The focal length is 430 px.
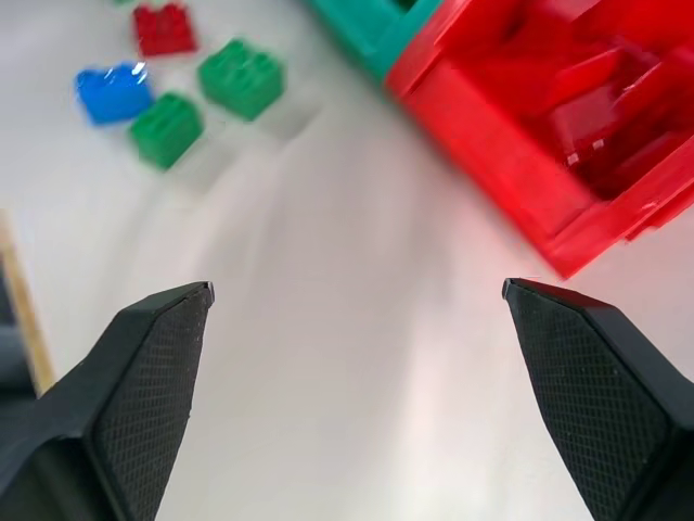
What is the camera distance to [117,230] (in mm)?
209

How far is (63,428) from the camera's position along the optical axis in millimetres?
54

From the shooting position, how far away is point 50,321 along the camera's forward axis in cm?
18.5

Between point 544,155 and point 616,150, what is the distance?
0.141ft

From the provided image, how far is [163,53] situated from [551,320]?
0.850 ft

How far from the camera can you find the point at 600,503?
0.223 ft

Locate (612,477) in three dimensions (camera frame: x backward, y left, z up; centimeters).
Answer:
(-6.5, -4.2, -3.4)

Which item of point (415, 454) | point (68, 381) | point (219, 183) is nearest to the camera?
point (68, 381)

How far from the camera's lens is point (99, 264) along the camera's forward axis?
19.9cm

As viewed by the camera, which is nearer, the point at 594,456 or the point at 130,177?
the point at 594,456

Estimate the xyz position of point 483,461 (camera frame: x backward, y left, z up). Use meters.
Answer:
(-0.162, -0.054, -0.077)

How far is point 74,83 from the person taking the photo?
0.817ft

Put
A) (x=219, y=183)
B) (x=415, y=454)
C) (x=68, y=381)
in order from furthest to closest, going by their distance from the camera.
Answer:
(x=219, y=183)
(x=415, y=454)
(x=68, y=381)

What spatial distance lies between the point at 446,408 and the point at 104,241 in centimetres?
17.4

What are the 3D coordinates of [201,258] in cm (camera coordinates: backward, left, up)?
(-20.5, 6.7, 0.0)

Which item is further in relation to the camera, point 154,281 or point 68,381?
point 154,281

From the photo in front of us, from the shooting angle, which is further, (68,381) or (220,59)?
(220,59)

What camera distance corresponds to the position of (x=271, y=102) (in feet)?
0.777

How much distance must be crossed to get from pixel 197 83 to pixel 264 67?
0.043 meters

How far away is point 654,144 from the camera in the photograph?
0.189 metres

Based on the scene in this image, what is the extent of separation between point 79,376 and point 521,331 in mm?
87

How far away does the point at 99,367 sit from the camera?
63 mm

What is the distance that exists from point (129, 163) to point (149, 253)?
5.7 centimetres
